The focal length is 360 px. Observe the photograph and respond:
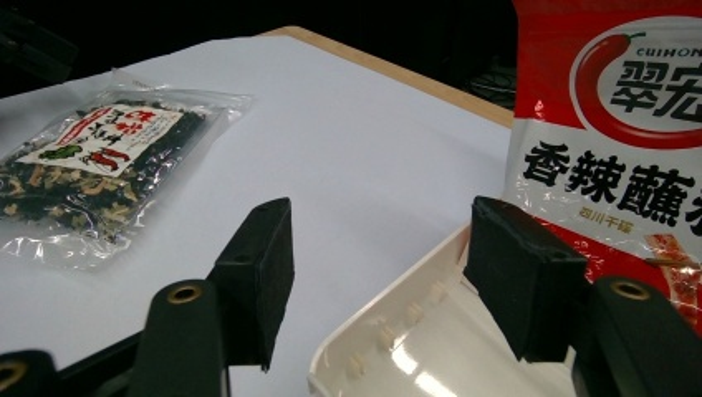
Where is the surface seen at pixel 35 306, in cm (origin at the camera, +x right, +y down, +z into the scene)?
(-21.9, 7.5, 24.9)

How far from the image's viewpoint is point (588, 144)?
20.9 cm

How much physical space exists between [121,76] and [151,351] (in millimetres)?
564

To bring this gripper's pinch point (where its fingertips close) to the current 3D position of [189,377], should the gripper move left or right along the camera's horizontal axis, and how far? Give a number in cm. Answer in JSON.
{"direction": "left", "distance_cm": 3.0}

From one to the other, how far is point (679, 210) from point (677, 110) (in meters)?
0.05

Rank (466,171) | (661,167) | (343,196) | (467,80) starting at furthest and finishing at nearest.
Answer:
(467,80), (466,171), (343,196), (661,167)

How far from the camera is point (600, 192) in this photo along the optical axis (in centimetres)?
20.3

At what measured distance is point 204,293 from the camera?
6.4 centimetres

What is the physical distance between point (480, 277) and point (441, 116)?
1.226 feet

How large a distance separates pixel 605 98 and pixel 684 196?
0.208 feet

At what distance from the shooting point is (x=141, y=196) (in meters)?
0.31

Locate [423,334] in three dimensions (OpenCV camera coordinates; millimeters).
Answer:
(47, 89, 234)

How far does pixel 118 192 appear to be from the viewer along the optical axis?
1.012 ft

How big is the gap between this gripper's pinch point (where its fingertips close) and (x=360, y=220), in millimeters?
201

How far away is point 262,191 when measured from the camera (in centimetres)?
33.6

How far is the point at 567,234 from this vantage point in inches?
8.42

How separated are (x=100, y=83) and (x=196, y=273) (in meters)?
0.38

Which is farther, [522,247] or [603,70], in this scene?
[603,70]

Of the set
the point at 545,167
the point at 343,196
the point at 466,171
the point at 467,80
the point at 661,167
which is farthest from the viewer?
the point at 467,80

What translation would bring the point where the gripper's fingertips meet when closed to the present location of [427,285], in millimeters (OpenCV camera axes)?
(42, 50, 123)

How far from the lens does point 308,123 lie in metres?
0.42

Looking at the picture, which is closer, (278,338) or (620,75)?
(620,75)

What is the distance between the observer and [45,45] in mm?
409

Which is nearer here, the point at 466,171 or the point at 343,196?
the point at 343,196

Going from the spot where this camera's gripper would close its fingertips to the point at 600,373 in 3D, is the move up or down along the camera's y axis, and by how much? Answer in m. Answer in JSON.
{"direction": "down", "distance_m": 0.024}

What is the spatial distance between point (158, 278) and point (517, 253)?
0.26m

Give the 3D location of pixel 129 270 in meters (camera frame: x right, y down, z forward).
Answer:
(-0.167, 0.055, 0.271)
